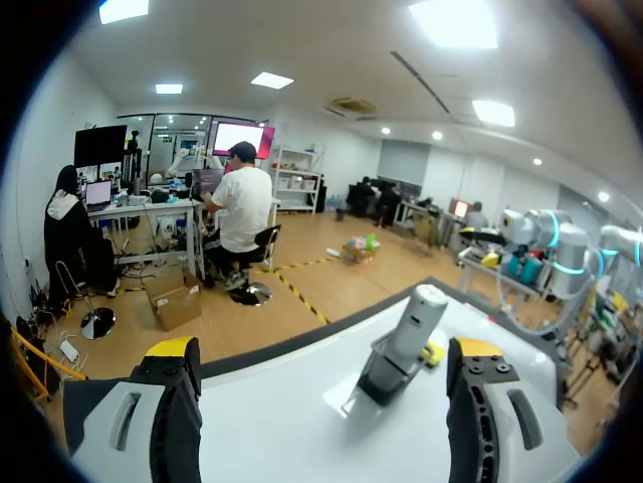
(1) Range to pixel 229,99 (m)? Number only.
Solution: 3.61
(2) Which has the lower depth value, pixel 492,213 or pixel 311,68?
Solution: pixel 311,68
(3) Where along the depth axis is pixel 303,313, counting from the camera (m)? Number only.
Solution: 1.68
